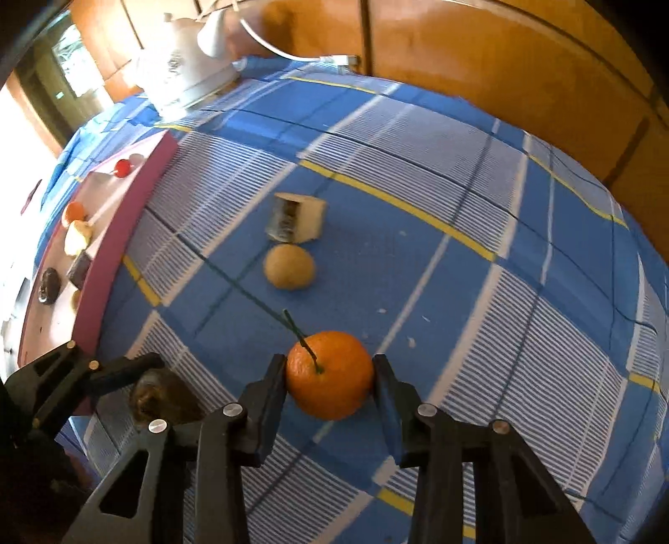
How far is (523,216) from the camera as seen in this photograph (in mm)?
154

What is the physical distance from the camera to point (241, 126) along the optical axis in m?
0.226

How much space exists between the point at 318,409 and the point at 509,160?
0.261 meters

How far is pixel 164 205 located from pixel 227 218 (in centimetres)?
8.0

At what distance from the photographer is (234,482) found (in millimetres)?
50

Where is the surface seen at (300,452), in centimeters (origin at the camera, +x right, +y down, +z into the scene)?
(-1.5, 8.3, 11.4)

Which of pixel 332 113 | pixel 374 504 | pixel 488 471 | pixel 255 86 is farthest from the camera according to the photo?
pixel 255 86

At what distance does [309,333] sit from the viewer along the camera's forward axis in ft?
0.459

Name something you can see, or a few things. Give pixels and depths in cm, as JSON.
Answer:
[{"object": "stem", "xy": [306, 347], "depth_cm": 10.4}, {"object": "tan round fruit", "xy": [289, 266], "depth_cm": 13.6}, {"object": "cut wedge", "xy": [297, 217], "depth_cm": 13.6}]

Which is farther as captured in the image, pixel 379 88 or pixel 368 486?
pixel 379 88

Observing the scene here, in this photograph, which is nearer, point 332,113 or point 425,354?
point 425,354

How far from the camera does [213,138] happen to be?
0.730ft

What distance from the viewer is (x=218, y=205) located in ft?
0.603

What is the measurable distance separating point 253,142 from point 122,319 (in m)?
0.197

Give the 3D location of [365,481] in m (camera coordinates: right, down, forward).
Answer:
(0.019, 0.096, 0.105)

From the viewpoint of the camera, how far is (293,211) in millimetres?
135

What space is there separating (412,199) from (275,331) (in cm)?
12.8

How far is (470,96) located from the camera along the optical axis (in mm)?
226
